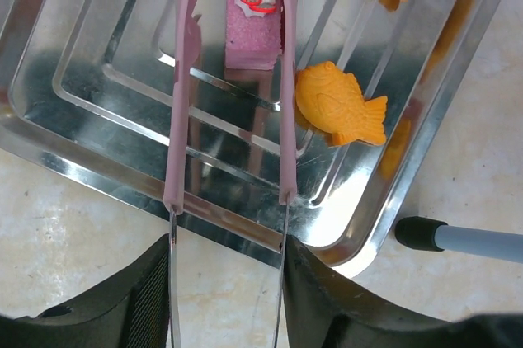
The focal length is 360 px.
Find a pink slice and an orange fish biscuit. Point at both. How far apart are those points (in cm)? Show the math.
Pink slice: pixel (253, 36), depth ~ 17.5 cm
Orange fish biscuit: pixel (339, 103), depth ~ 19.6 cm
Offset in the image plane ~ 5.6 cm
Depth offset = 19.6 - 17.5 = 2.1 cm
Distance = sqrt(offset in the image plane**2 + depth offset**2) = sqrt(5.6**2 + 2.1**2) = 6.0 cm
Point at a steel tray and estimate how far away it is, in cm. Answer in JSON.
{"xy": [22, 123], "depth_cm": 20.9}
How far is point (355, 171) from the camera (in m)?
0.218
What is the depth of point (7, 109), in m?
0.208
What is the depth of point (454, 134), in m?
0.219
